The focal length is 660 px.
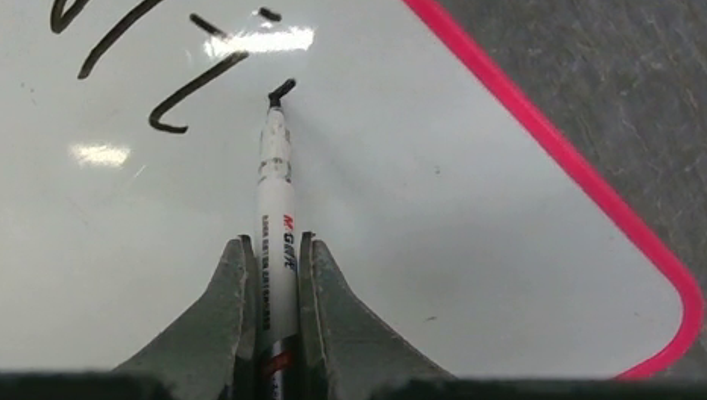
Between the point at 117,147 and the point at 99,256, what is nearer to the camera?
the point at 117,147

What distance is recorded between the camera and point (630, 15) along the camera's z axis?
472 mm

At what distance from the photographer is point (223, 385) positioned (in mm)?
68

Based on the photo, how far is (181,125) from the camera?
19.0cm

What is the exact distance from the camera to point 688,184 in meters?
0.49

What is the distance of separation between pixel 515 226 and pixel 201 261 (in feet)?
0.33

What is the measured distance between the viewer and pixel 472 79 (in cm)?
18.1

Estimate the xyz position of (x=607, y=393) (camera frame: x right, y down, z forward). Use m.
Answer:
(0.013, 0.010, 0.035)

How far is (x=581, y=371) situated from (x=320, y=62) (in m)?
0.13

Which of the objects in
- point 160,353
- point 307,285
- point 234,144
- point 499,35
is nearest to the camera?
point 160,353

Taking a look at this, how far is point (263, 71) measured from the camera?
18.0 cm

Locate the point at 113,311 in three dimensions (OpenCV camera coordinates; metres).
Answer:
(-0.087, 0.040, 0.230)

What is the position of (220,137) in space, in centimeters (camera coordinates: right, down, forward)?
(-3.9, -1.9, 19.1)

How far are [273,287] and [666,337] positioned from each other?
157 millimetres

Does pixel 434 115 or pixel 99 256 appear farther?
pixel 99 256

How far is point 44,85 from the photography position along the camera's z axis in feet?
0.61

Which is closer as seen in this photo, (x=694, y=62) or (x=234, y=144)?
(x=234, y=144)

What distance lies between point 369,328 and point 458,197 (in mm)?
112

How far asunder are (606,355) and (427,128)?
9.9 cm

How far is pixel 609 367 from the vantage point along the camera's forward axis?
8.83 inches

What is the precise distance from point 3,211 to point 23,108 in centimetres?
4.2

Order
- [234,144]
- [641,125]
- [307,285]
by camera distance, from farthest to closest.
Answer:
[641,125], [234,144], [307,285]

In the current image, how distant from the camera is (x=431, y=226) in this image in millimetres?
203
